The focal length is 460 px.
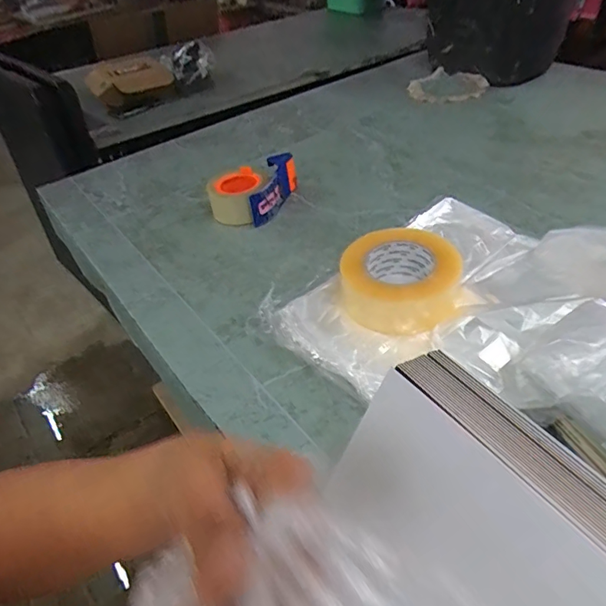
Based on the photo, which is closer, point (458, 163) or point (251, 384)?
point (251, 384)

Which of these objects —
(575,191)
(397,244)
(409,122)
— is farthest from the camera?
(409,122)

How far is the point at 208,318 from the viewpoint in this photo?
0.588m

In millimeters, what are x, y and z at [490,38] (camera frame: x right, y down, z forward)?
(440, -620, 1072)

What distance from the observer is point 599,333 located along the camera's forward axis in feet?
1.138

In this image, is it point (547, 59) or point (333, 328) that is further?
point (547, 59)

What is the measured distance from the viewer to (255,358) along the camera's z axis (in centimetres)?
52.8

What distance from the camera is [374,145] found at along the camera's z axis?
938 millimetres

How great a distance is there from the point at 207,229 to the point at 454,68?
0.854 metres

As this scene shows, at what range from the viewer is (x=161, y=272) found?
68.0cm

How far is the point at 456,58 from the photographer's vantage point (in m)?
1.154

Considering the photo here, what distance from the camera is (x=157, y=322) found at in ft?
1.949

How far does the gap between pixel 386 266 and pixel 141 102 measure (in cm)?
153.4

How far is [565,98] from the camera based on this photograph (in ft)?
3.303

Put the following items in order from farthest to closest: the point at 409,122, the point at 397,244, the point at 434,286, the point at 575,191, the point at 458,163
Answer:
the point at 409,122
the point at 458,163
the point at 575,191
the point at 397,244
the point at 434,286

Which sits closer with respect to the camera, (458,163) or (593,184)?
(593,184)

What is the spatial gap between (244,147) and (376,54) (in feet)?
4.899

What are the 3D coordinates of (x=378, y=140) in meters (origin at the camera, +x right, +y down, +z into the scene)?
(0.159, -0.342, 0.959)

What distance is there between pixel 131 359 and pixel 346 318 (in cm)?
152.4

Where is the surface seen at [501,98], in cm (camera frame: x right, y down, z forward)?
(46.0, -47.3, 105.9)

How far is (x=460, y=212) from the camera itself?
2.145 feet

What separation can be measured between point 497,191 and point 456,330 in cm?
39.7

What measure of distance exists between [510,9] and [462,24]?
0.379 feet
